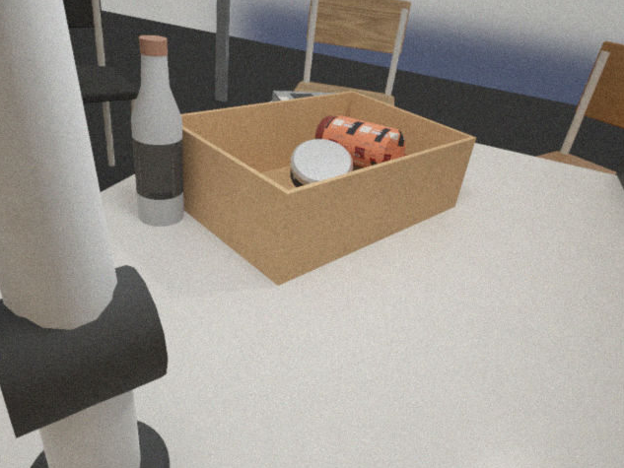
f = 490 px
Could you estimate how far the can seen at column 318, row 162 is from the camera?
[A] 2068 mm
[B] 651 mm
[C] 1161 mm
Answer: B
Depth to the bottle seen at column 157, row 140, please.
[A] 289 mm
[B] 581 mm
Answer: B
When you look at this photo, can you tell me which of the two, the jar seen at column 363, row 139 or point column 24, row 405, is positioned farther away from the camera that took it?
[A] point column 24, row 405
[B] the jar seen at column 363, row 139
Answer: B
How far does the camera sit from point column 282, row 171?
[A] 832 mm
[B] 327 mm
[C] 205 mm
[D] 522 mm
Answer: A
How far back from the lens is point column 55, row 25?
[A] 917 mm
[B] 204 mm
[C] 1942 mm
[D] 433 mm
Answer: B
